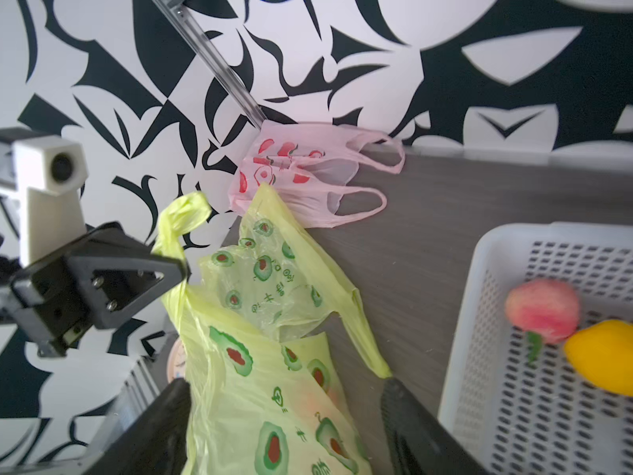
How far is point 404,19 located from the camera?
0.393 m

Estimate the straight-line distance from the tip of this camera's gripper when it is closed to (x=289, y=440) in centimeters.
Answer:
19.4

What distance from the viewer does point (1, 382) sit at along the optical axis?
49.2 centimetres

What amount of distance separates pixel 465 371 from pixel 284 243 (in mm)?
395

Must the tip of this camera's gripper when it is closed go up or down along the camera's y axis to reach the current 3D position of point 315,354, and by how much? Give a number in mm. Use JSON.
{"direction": "down", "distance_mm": 121}

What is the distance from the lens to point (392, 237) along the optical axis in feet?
1.637

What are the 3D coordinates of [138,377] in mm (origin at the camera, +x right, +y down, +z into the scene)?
(-484, 352, 674)

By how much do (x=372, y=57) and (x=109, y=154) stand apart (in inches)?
22.26

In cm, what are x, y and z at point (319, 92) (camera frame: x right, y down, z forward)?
(0.2, -30.1, 59.5)

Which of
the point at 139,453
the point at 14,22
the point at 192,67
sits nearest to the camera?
the point at 139,453

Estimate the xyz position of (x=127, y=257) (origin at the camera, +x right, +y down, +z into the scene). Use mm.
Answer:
(-138, 13, 181)

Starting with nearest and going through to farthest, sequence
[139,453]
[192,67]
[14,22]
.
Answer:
[139,453], [14,22], [192,67]

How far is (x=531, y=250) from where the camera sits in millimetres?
323

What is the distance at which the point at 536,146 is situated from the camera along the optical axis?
44.7 cm

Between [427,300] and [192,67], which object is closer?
[427,300]

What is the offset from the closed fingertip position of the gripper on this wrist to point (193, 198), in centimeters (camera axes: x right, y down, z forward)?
(-6.7, -7.3, 6.0)

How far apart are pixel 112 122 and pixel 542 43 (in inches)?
28.75

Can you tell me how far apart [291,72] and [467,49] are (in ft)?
1.127

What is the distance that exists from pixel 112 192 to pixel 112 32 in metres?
0.302

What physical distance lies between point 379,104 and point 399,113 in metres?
0.042

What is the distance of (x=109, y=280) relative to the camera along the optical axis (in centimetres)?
19.0

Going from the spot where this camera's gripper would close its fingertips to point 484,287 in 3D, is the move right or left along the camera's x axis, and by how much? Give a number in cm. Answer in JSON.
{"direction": "right", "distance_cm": 19.8}

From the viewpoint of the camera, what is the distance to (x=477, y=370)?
0.321 metres

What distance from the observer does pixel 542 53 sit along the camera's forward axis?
349 millimetres

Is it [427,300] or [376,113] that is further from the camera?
[376,113]

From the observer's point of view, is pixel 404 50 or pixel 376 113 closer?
pixel 404 50

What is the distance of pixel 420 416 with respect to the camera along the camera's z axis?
0.261 ft
